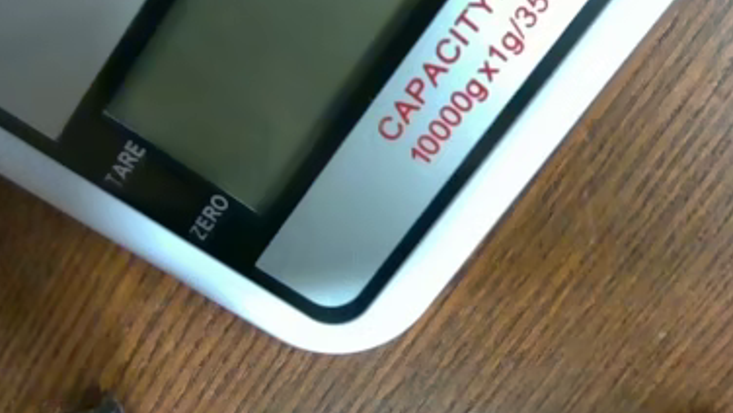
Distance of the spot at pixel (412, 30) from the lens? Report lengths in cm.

Depth: 6.9 centimetres.

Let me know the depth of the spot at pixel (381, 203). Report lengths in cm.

Approximately 7.4 centimetres.

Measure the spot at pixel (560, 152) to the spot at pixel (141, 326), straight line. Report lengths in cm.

About 6.7 centimetres.

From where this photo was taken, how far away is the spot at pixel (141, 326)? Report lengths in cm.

The depth is 9.9 centimetres.

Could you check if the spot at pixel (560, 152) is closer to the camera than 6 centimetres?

No.

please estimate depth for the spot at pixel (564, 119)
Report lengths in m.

About 0.072 metres.

